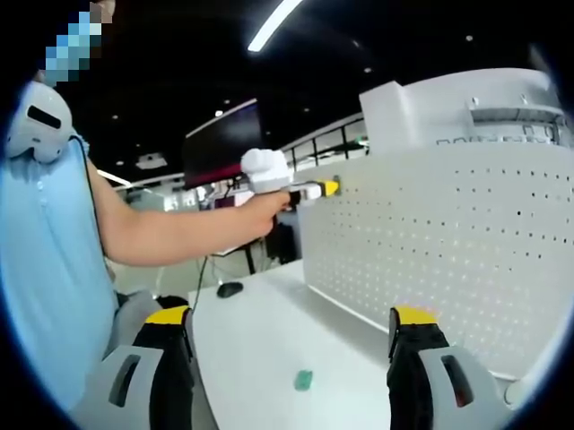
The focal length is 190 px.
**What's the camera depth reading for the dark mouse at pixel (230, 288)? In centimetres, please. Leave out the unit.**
60.0

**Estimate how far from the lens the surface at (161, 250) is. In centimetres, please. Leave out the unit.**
22.1

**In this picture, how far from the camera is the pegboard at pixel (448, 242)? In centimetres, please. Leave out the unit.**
20.8

